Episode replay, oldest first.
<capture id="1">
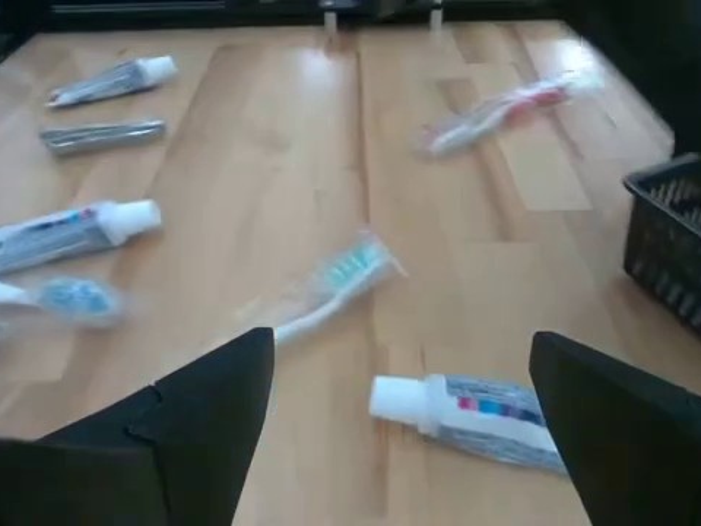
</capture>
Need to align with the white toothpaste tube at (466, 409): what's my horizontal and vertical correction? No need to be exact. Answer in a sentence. Slide 3 centimetres right and 5 centimetres down.
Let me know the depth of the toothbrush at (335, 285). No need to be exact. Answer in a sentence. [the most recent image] That's 22 centimetres.
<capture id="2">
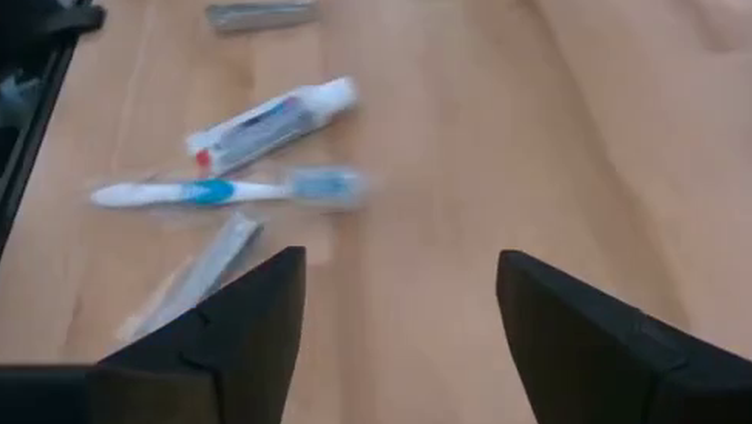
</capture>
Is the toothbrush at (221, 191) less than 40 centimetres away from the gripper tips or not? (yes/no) yes
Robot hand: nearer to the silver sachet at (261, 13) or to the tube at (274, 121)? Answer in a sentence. It's the tube.
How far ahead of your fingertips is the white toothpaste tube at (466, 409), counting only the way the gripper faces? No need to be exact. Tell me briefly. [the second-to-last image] 5 centimetres more.
